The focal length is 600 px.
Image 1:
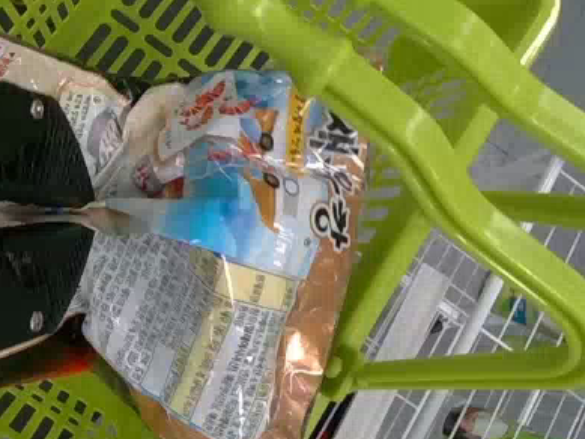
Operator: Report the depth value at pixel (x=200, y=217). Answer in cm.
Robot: 13.1
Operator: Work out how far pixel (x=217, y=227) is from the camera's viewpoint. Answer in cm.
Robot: 13.0
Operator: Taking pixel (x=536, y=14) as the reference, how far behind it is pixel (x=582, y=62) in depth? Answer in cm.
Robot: 124.1
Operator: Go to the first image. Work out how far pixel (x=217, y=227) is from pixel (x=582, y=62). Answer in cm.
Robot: 163.2
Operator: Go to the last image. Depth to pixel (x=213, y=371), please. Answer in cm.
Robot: 13.8
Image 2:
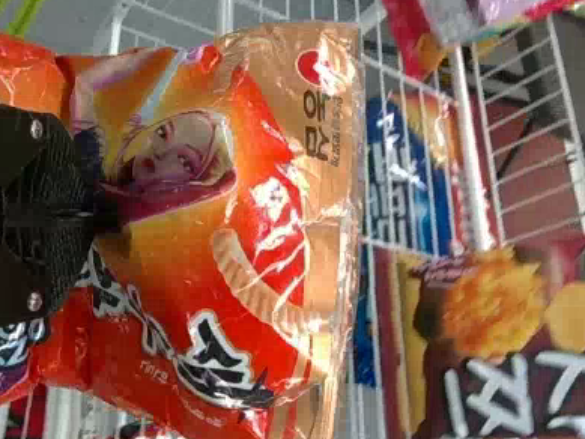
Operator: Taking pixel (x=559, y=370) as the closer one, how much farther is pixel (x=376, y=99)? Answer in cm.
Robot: 21.3
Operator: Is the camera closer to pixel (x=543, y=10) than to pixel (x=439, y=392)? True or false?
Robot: False.
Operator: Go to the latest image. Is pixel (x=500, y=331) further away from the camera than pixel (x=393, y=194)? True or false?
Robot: False.
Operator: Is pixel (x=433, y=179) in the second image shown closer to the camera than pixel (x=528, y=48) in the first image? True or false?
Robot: False.
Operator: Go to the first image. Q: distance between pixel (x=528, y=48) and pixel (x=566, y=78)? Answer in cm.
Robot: 138.3
